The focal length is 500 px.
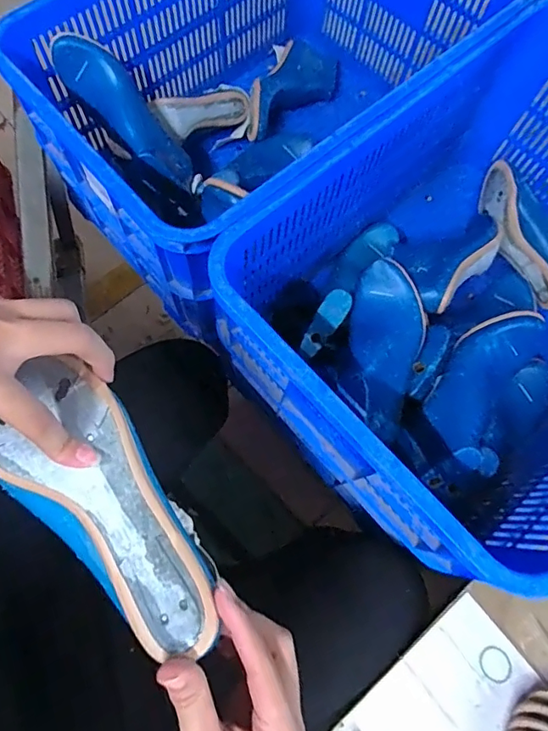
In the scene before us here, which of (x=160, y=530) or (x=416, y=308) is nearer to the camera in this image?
(x=160, y=530)

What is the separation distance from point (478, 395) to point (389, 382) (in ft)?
0.388

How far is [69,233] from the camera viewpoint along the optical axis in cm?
127.9

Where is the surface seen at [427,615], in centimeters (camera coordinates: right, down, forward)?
(15.4, 25.1, 55.9)

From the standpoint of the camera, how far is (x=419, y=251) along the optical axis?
764 mm

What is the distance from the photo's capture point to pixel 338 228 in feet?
2.355

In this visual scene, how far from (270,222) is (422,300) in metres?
0.280

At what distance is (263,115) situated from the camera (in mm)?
857

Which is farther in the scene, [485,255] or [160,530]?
[485,255]

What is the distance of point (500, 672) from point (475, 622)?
46 millimetres

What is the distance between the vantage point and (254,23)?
87.3 centimetres

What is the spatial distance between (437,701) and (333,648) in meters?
0.102

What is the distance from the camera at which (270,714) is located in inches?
12.61

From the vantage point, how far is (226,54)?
2.940ft

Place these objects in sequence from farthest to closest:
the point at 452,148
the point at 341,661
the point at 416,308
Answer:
1. the point at 452,148
2. the point at 416,308
3. the point at 341,661

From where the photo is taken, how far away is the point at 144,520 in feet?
1.095

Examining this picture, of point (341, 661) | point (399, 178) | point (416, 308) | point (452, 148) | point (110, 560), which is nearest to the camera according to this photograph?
point (110, 560)

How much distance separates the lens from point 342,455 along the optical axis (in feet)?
1.895

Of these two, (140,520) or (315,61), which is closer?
(140,520)

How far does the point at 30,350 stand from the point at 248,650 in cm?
22.9

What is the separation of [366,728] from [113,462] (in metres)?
0.387

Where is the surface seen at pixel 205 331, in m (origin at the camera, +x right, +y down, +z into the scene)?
(-0.109, -0.057, 0.781)

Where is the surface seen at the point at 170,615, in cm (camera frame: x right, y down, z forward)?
(-6.6, 15.3, 32.5)
